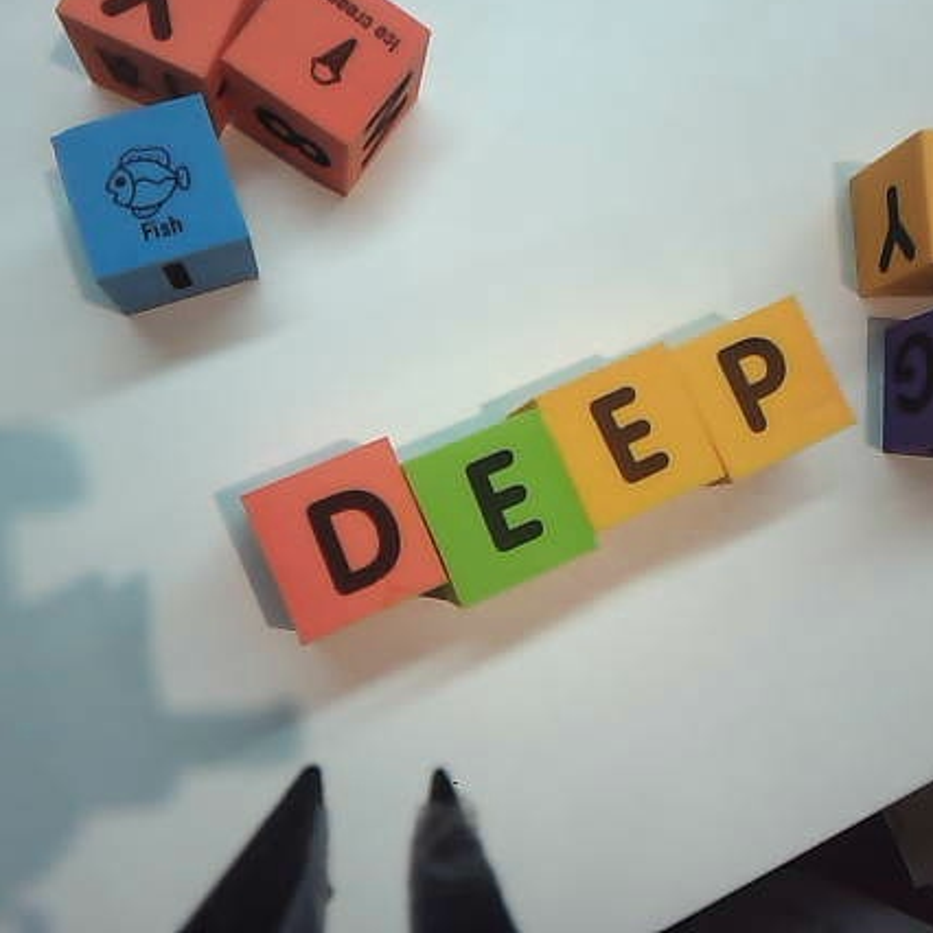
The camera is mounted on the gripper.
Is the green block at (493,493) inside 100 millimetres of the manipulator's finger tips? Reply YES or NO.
NO
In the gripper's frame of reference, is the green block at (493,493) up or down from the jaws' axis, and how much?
down 100 millimetres
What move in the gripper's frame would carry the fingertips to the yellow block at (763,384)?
right 106 millimetres, then down 78 millimetres, then forward 238 millimetres
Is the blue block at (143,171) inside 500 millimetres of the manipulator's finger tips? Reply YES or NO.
YES
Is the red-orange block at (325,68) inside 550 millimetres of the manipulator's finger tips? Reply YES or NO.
YES
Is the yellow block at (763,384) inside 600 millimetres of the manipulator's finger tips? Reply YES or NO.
YES
